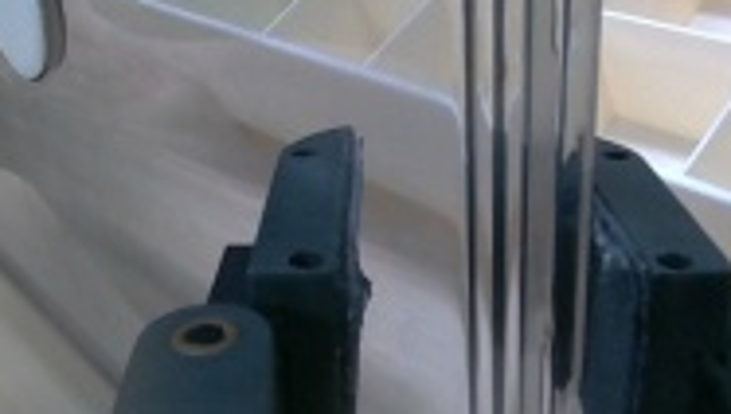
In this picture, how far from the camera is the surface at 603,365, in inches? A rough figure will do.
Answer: Roughly 3 in from the viewpoint.
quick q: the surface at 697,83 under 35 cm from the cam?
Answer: Yes.
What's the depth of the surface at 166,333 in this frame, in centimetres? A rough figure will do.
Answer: 7 cm, roughly.
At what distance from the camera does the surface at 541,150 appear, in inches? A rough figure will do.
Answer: The camera is 3 in from the surface at 541,150.
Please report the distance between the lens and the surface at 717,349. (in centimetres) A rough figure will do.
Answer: It's about 8 cm away.
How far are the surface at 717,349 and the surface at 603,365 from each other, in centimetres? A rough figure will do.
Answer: The distance is about 1 cm.
